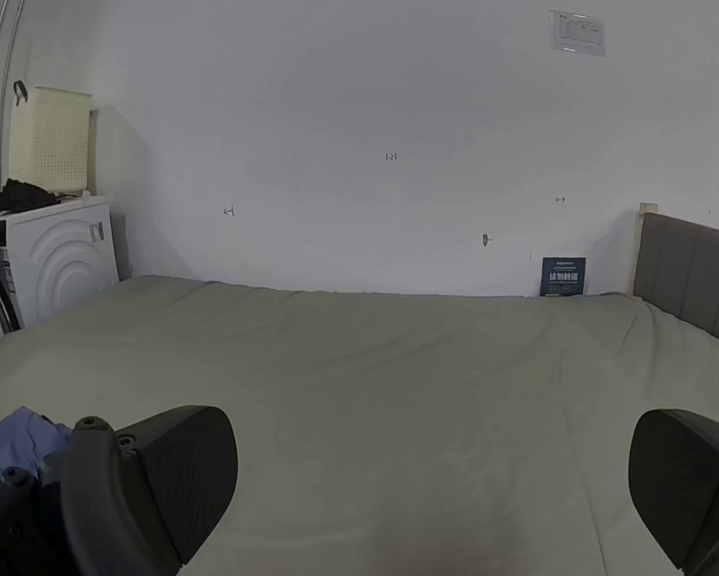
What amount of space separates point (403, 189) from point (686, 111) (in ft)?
3.994

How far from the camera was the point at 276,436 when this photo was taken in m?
0.563

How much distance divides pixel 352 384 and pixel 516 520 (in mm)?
407

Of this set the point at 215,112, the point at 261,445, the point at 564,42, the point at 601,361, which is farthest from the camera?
the point at 215,112

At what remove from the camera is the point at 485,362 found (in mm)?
737

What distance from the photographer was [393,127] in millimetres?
1132

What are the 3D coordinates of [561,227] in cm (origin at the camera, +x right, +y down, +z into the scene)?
(72.8, -20.9, 111.8)

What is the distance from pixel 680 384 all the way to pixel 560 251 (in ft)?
2.418

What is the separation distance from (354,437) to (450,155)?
0.956 meters

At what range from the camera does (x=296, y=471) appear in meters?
0.489

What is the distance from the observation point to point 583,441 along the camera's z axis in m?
0.468

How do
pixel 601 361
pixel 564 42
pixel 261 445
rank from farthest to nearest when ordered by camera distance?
pixel 564 42 → pixel 601 361 → pixel 261 445

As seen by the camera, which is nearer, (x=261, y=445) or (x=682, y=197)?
(x=261, y=445)

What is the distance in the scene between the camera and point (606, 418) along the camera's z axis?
1.640 feet

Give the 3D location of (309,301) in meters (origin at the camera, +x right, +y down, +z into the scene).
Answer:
(-0.164, 0.045, 1.165)

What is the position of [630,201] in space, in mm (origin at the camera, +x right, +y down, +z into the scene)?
(1006, -308, 1019)

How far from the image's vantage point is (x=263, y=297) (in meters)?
1.196

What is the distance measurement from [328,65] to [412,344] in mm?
1001

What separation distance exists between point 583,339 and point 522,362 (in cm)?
21.0

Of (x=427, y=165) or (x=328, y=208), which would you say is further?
(x=328, y=208)

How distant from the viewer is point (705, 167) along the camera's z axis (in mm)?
881

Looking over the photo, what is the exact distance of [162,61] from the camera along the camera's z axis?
1.224 metres

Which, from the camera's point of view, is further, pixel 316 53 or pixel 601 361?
pixel 316 53
